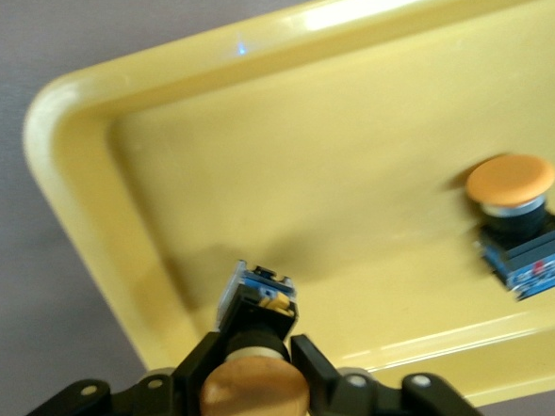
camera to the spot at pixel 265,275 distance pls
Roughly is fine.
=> Roughly 0.18 m.
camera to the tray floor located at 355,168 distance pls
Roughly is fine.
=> Roughly 0.20 m.
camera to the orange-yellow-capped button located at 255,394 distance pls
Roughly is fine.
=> Roughly 0.12 m.
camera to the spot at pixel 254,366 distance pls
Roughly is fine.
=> Roughly 0.12 m.
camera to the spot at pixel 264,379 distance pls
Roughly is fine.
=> Roughly 0.12 m.
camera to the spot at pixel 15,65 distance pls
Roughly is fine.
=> Roughly 0.17 m.
